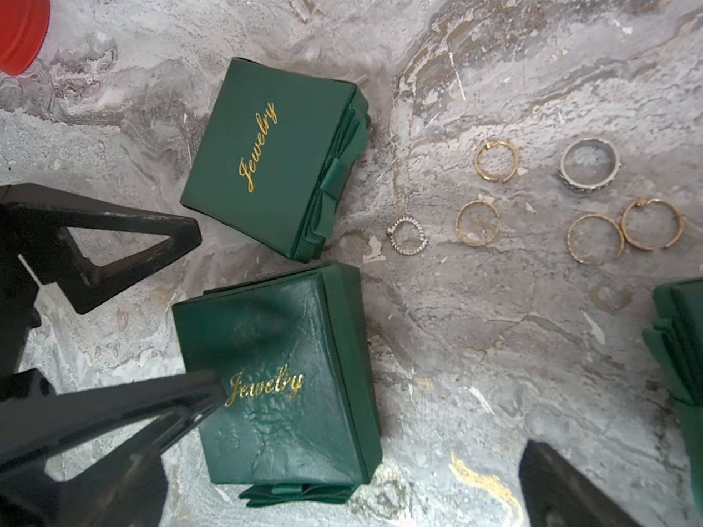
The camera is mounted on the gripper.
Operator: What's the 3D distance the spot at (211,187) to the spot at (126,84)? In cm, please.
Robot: Around 18.2 centimetres.
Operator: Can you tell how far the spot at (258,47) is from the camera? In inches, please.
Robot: Somewhere near 9.9 inches.
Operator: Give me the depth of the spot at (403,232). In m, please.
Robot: About 0.195 metres.
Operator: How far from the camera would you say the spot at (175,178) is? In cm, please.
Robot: The spot at (175,178) sits about 27.0 centimetres away.
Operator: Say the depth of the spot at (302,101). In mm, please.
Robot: Looks like 188 millimetres.
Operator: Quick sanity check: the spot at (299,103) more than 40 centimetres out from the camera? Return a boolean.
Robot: False
